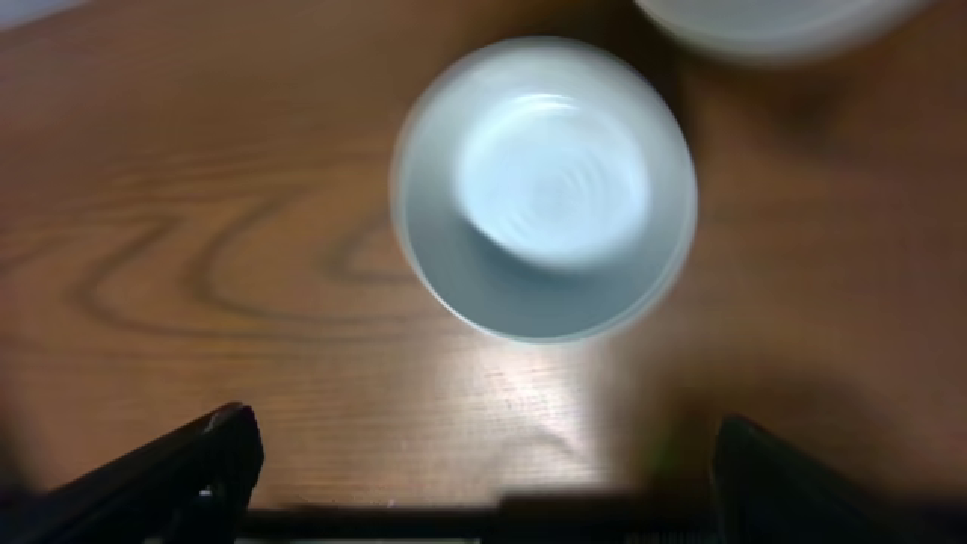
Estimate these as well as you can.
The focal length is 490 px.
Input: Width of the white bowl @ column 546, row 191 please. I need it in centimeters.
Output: 14.8 centimetres
